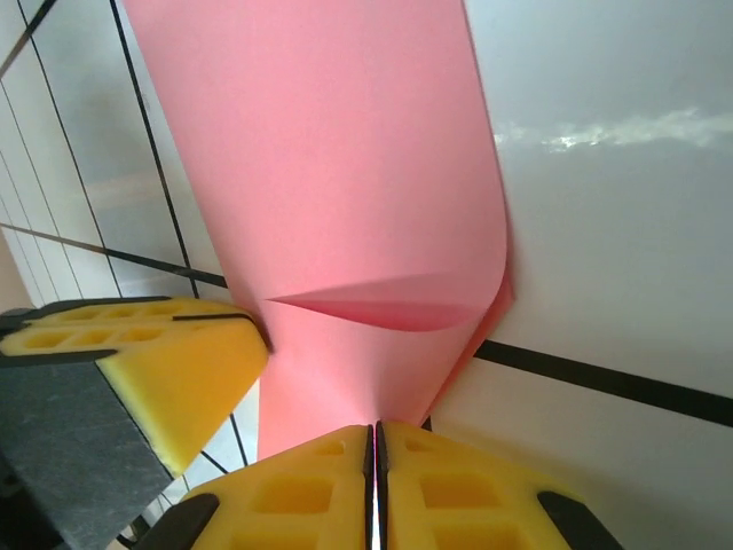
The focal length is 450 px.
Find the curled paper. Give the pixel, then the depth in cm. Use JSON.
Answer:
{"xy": [332, 172], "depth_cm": 8.9}

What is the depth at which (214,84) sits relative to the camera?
4.25 inches

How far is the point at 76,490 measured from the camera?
10.8 cm

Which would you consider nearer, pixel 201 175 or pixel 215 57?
pixel 215 57

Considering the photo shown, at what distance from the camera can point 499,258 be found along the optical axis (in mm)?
69

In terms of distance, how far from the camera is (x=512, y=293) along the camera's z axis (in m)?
0.069

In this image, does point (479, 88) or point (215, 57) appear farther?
point (215, 57)

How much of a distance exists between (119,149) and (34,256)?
317mm

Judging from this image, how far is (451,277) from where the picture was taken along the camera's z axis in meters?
0.077

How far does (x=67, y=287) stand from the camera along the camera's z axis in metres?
0.340

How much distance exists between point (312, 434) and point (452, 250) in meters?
0.077

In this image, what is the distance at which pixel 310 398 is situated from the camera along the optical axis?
122 mm

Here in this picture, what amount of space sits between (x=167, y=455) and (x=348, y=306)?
2.30 inches

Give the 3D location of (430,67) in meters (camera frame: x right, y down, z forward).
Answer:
(0.009, -0.031, 0.066)

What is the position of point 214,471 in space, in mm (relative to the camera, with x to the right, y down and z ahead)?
(-75, 94, 221)

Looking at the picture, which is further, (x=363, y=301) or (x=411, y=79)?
(x=363, y=301)

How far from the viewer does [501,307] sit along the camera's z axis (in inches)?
2.81

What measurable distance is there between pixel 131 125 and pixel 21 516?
0.392 ft
